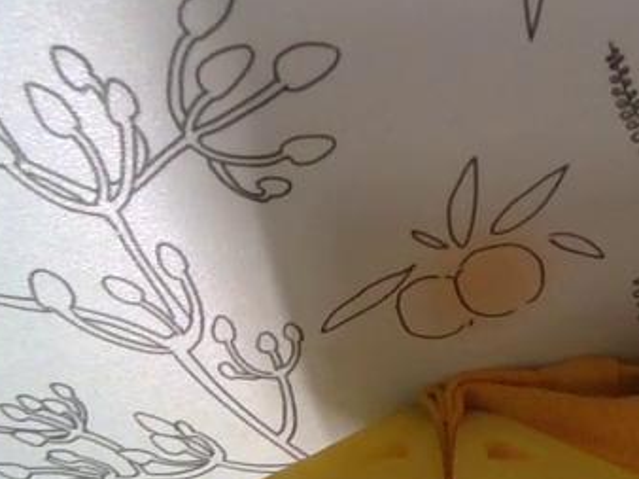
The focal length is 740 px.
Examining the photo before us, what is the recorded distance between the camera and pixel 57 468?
10.2cm

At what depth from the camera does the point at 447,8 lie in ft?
0.202

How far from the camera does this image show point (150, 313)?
0.278 feet

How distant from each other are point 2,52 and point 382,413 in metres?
0.059

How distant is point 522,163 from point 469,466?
0.103ft

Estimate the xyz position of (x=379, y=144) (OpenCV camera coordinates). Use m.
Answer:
(0.006, -0.009, 0.070)

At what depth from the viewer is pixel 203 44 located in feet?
0.213

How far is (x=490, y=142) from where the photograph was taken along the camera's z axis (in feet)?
0.229

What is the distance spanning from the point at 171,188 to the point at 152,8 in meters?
0.018

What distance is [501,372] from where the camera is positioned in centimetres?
8.9

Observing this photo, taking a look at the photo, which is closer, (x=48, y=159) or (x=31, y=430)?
(x=48, y=159)

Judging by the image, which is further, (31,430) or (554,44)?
(31,430)

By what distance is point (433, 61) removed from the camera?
65 mm

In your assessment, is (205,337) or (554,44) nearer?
(554,44)

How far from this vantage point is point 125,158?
0.073 meters

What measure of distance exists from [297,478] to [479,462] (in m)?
0.019

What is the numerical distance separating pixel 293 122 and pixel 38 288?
3.4cm

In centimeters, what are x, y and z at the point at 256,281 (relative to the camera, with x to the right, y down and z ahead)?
(-0.6, 0.4, 8.1)

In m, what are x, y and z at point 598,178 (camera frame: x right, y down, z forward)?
(0.028, -0.006, 0.072)

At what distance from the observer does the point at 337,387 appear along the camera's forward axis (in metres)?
0.091
